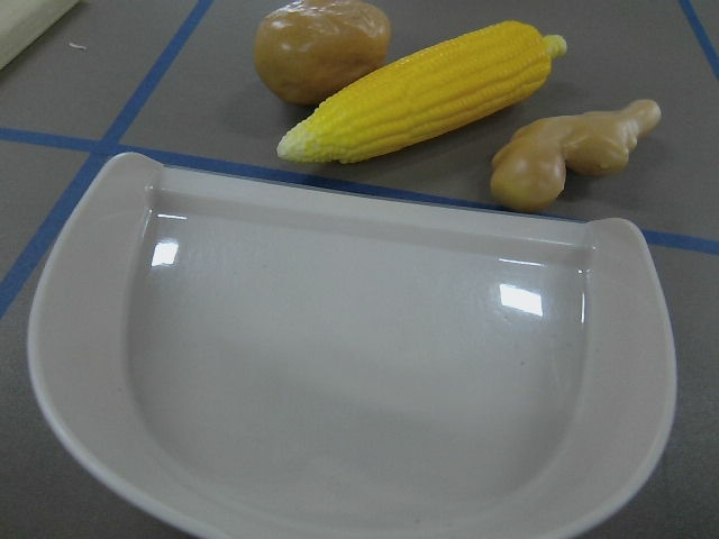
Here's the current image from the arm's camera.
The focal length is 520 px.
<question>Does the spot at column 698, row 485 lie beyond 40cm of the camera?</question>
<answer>No</answer>
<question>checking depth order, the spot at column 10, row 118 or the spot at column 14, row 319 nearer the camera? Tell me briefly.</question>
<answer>Should be the spot at column 14, row 319.</answer>
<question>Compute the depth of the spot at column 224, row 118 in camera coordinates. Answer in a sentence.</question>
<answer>The camera is 31.6cm from the spot at column 224, row 118.</answer>
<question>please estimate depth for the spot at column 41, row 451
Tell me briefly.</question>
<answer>Close to 19.2cm.</answer>
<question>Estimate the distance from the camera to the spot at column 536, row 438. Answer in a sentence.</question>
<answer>I'd estimate 20.8cm.</answer>
